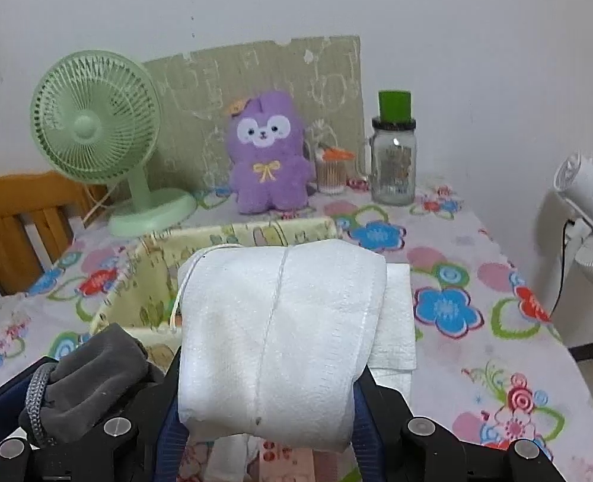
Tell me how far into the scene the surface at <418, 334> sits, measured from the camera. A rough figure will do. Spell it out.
Three hundred forty-one millimetres.
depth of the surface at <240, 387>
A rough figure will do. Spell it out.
Ninety-two millimetres.
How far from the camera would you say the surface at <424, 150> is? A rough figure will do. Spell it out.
Six hundred ninety-one millimetres.
